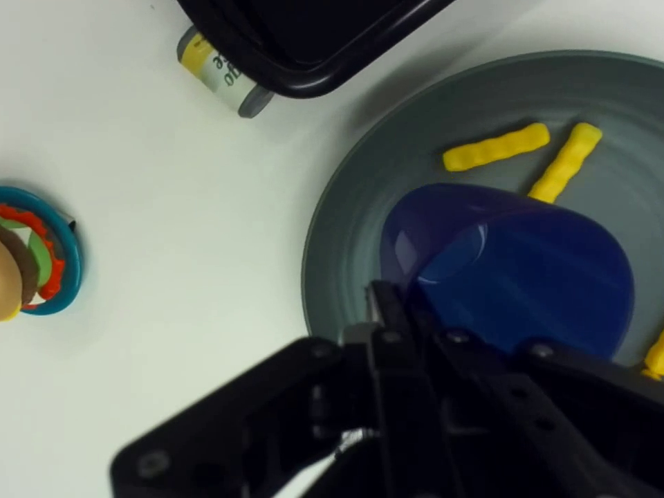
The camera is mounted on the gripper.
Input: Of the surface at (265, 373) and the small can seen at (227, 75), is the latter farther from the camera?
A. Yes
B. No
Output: A. Yes
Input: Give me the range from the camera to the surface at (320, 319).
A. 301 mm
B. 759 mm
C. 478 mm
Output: A. 301 mm
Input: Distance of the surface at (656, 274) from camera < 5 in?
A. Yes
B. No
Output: B. No
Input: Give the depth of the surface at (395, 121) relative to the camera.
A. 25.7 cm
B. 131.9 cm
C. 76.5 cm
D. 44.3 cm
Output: A. 25.7 cm
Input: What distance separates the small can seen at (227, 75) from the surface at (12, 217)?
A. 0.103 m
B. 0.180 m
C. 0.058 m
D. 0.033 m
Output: B. 0.180 m
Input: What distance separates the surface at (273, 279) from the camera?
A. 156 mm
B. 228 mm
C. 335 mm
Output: C. 335 mm
